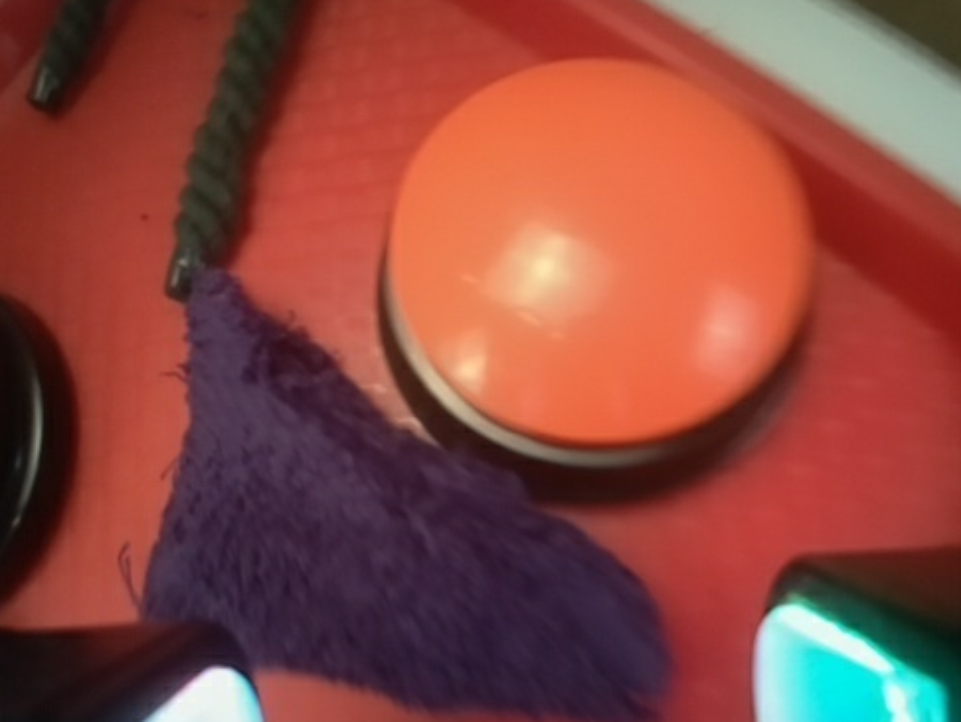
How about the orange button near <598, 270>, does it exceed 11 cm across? No
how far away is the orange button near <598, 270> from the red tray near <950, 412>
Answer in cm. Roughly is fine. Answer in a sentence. They're about 9 cm apart.
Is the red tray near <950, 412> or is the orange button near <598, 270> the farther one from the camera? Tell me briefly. Probably the red tray.
